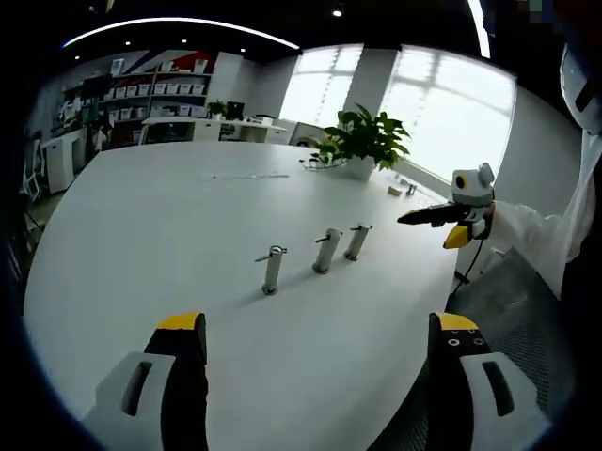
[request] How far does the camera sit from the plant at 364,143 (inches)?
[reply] roughly 32.4 inches
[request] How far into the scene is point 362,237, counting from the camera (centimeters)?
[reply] roughly 31.2 centimeters
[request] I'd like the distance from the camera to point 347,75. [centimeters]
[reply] roughly 262.9 centimeters
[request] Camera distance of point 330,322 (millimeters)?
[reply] roughly 212 millimeters
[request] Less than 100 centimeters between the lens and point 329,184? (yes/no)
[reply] yes
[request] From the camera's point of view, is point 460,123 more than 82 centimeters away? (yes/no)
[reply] yes
